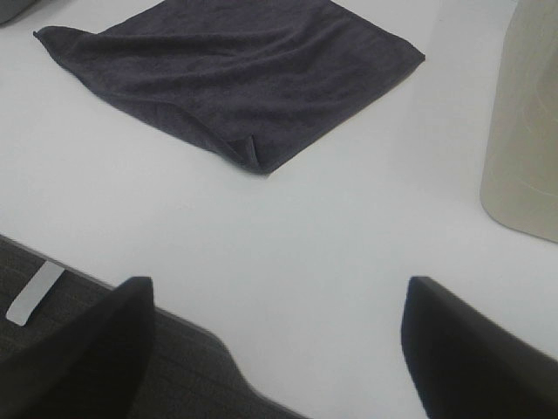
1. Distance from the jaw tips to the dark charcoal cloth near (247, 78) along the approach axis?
16.4 inches along the approach axis.
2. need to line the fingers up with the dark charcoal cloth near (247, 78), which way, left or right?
Looks like left.
